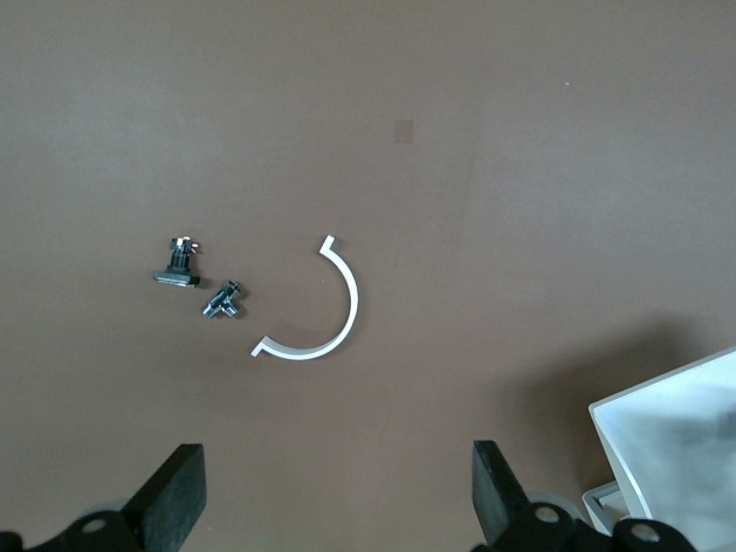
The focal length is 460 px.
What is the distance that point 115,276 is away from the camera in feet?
2.054

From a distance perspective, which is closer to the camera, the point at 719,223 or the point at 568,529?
the point at 568,529

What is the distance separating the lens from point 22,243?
2.053 feet

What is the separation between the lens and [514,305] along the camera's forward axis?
1.988 feet

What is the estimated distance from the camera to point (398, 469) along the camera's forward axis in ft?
2.112

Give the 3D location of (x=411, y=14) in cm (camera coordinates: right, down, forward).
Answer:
(5.4, -32.6, 56.4)

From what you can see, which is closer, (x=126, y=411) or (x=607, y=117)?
(x=607, y=117)

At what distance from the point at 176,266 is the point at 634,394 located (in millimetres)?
569

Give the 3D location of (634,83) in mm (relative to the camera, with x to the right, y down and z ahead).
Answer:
(333, -240, 562)

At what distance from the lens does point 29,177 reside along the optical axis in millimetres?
613

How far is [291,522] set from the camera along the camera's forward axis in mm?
662

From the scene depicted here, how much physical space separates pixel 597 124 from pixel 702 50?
148mm

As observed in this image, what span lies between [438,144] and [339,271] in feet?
0.687

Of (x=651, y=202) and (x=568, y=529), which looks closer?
(x=568, y=529)

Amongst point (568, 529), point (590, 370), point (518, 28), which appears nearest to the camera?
point (568, 529)

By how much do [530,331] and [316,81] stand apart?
17.04 inches

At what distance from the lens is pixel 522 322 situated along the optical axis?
60.8 cm

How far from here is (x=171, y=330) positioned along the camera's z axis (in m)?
0.633

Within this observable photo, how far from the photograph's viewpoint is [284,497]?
25.89 inches

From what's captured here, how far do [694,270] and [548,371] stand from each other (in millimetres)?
230

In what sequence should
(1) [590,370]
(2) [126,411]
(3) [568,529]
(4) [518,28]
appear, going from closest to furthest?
(3) [568,529]
(4) [518,28]
(1) [590,370]
(2) [126,411]

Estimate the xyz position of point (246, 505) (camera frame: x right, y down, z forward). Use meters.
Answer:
(-0.180, 0.340, 0.662)

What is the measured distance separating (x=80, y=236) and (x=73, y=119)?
0.155 meters
